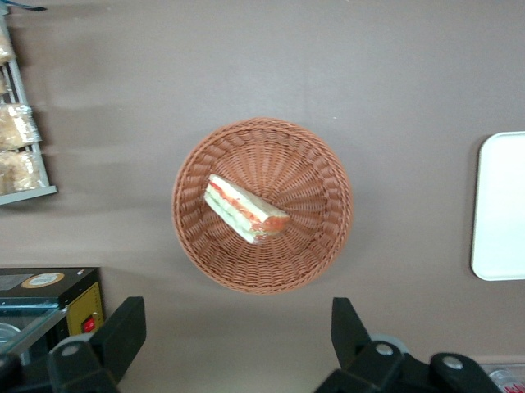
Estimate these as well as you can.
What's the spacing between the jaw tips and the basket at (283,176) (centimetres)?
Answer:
39.5 centimetres
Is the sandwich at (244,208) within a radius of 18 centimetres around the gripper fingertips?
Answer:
no
